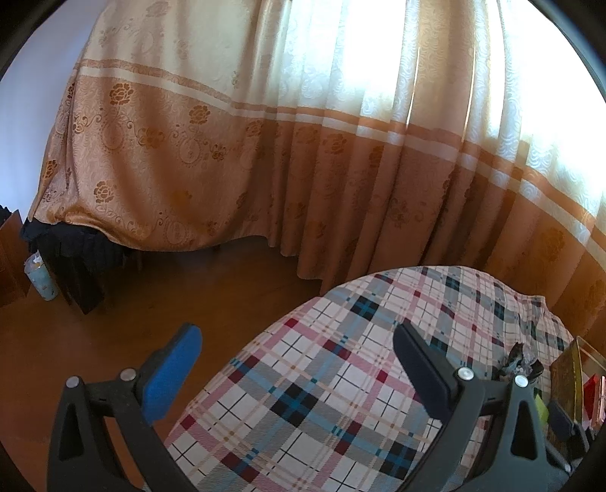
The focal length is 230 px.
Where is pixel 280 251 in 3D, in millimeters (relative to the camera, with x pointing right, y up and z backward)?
(-78, 39, -1167)

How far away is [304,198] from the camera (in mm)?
920

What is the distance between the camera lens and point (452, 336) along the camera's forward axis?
18.0cm

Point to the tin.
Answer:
(568,371)

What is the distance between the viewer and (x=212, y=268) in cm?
113.0

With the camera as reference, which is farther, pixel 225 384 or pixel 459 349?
pixel 459 349

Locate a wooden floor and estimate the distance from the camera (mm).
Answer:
[159,299], 924 mm

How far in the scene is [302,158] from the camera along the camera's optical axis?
0.847 metres

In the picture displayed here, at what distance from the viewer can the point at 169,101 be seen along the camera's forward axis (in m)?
0.553

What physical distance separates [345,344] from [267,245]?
1171 millimetres

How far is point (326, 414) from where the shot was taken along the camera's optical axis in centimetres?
12.1

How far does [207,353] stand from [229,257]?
572 mm

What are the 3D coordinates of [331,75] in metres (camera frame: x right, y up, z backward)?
(0.115, 0.604, -0.577)

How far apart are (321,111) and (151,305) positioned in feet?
3.487

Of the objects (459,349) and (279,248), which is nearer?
(459,349)

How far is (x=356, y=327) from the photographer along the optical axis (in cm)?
17.9

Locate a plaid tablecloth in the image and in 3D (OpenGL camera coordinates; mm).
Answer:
[341, 379], at (31, -82, -142)

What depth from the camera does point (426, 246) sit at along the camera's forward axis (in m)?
0.548

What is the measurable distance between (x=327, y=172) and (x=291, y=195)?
0.837 feet

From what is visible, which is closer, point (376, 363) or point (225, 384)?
point (225, 384)
